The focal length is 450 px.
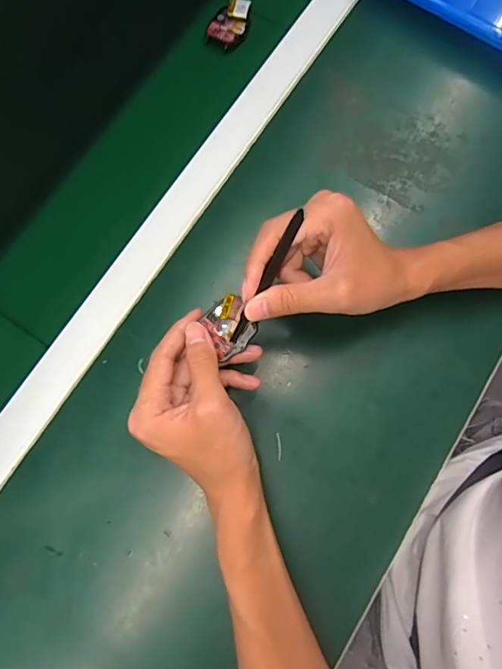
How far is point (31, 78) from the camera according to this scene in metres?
1.226

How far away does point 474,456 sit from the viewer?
504mm

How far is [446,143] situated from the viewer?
17.32 inches

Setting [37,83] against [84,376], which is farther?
[37,83]

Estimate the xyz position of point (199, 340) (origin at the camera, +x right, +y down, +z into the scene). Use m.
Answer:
(-0.038, 0.004, 0.326)

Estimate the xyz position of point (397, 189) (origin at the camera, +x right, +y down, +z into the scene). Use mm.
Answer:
(139, -138, 429)

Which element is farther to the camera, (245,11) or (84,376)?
(245,11)

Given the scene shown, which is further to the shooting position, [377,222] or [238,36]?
[238,36]

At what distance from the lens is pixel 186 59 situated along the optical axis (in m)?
0.475

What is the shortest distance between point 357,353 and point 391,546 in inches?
6.20

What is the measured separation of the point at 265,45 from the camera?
0.479 meters

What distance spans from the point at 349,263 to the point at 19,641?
0.383 metres

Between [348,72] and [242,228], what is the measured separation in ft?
0.676

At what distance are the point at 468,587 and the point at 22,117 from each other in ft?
4.873

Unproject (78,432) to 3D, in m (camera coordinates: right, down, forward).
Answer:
(-0.148, 0.084, 0.385)

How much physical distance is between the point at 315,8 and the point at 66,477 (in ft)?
1.727

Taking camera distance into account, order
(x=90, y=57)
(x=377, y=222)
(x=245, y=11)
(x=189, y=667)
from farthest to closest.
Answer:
(x=90, y=57) → (x=245, y=11) → (x=377, y=222) → (x=189, y=667)

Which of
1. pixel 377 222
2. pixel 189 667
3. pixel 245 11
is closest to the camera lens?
pixel 189 667

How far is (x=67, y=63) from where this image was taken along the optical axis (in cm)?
121.7

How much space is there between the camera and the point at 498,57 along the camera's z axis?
1.564 ft

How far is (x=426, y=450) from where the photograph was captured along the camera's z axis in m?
0.373

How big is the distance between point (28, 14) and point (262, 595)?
1406 millimetres

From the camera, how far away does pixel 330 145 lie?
43.9 centimetres
